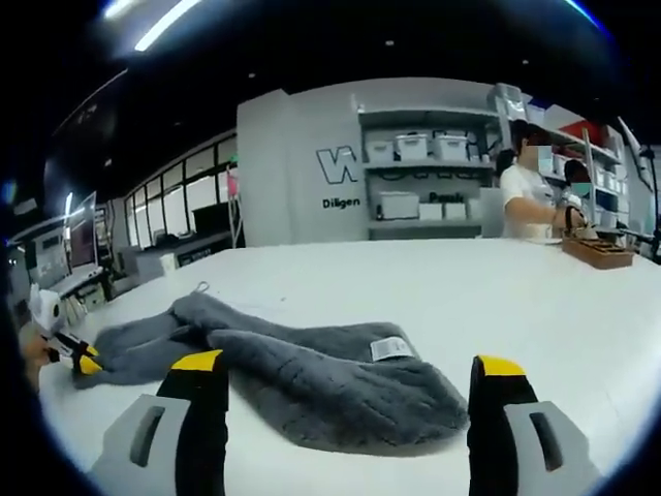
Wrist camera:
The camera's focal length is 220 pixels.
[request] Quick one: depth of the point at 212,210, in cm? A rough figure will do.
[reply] 321 cm.
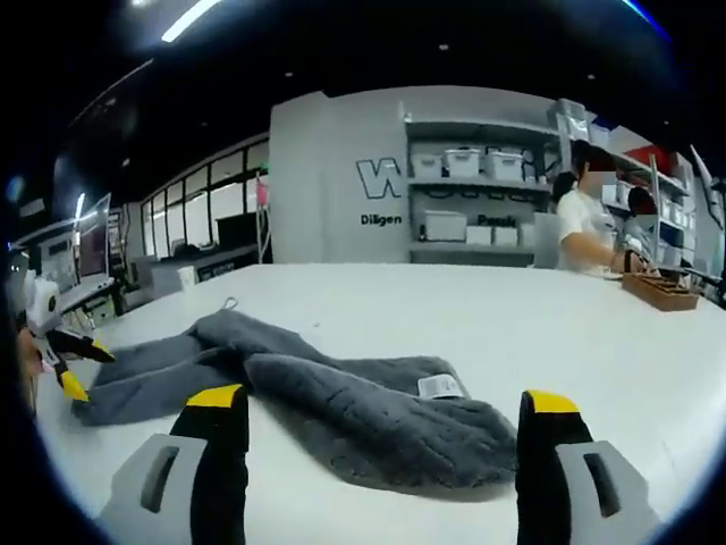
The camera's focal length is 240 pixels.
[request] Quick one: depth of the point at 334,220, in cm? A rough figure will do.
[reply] 267 cm.
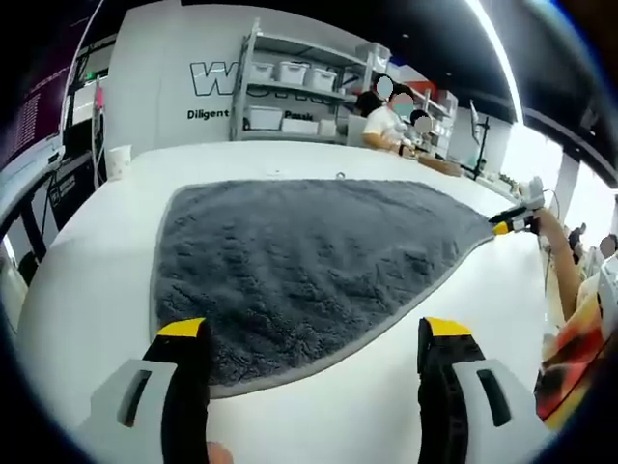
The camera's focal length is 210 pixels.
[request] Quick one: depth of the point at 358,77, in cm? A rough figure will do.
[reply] 254 cm.
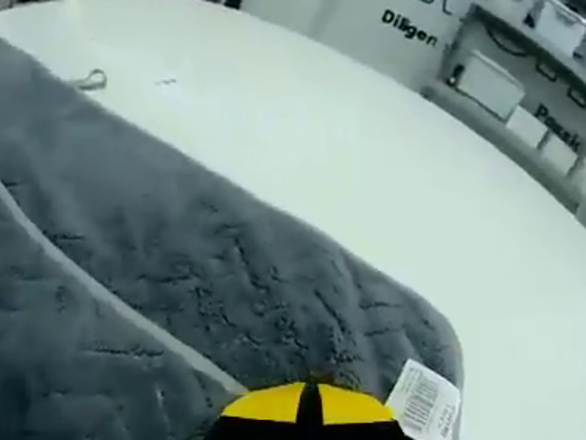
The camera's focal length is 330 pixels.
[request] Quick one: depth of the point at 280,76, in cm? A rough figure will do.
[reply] 41 cm.
